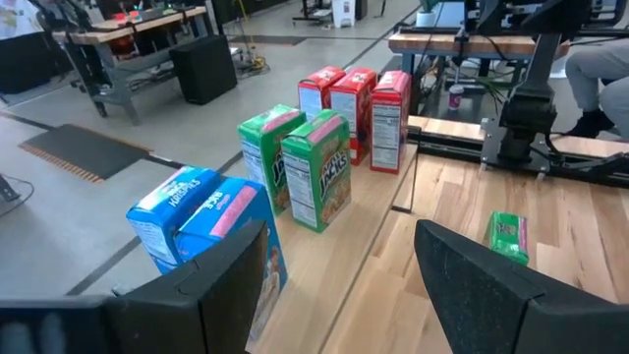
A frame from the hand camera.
**How far apart sideways are the gripper tips and the green box near 265,129, and in what direction?**
67 mm to the left

**how far ahead along the gripper direction is the blue cereal box near 160,212**
123 mm

**how far is the blue cereal box near 160,212 off the gripper centerline, left or right?**
130 mm to the left

